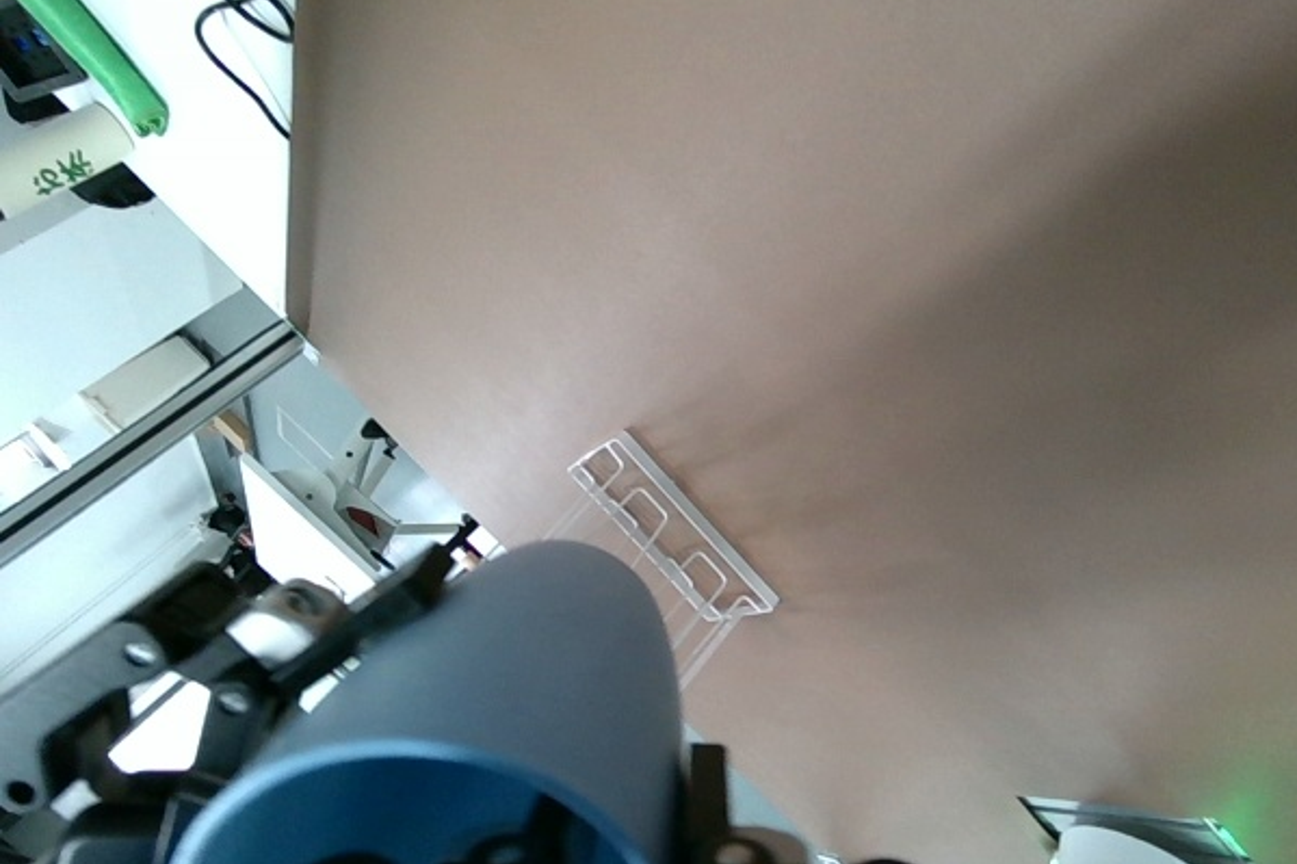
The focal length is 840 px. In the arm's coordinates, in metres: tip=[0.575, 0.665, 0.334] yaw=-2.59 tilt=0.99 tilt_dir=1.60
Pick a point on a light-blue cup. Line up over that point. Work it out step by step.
Light-blue cup: pixel (531, 689)
Spot straight below the gripper: (1181, 83)
Offset right in the picture ≈ -0.016 m
Offset up in the picture ≈ 0.038 m (measured in the arm's xy plane; from this camera angle, the point appears below the landing spot)
Picture right, in the arm's axes = (cos(yaw), sin(yaw)) = (cos(-2.59), sin(-2.59)) = (-0.852, -0.524)
Picture up, in the arm's axes = (-sin(yaw), cos(yaw)) = (0.524, -0.852)
Move = offset right * picture right + offset up * picture up = -0.016 * (-0.852, -0.524) + 0.038 * (0.524, -0.852) = (0.034, -0.024) m
New position = tip + move = (0.575, 0.665) + (0.034, -0.024) = (0.609, 0.641) m
Distance to move = sqrt(0.034^2 + (-0.024)^2) = 0.042 m
Lined up already (within 0.02 m)? 0.042 >= 0.02, so no
